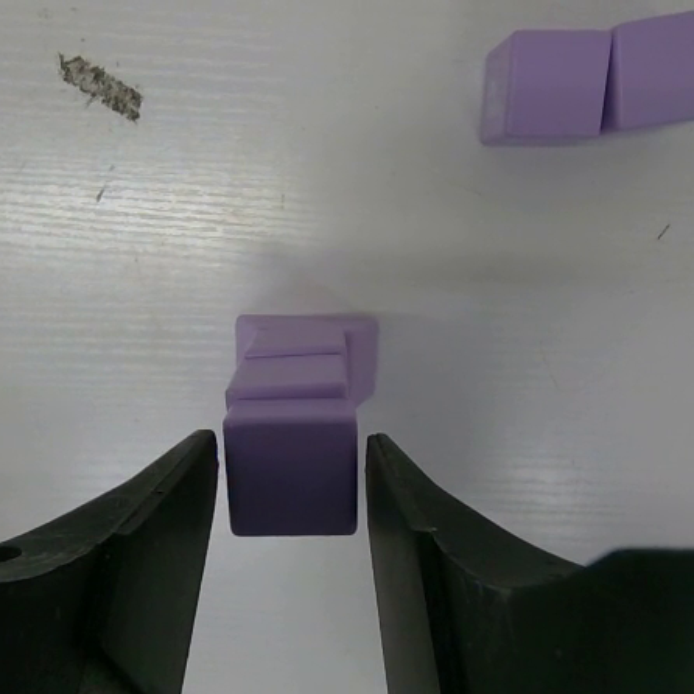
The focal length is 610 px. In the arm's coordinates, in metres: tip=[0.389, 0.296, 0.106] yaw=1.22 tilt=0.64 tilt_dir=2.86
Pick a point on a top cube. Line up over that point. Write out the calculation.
Top cube: at (291, 469)
Going straight down, the gripper lands at: (288, 447)
Gap right in the picture ≈ 0.001 m
Gap up in the picture ≈ -0.001 m
Picture right, in the arm's axes = (cos(yaw), sin(yaw)) = (cos(1.22), sin(1.22)) = (0.344, 0.939)
Picture up, in the arm's axes = (-sin(yaw), cos(yaw)) = (-0.939, 0.344)
Move = gap right × picture right + gap up × picture up = 0.001 × (0.344, 0.939) + (-0.001) × (-0.939, 0.344) = (0.001, 0.001) m
New position = tip + move = (0.389, 0.296) + (0.001, 0.001) = (0.390, 0.297) m
Length of the move = √(0.001² + 0.001²) = 0.001 m
Lined up before moving (within 0.02 m)? 0.001 < 0.02, so yes
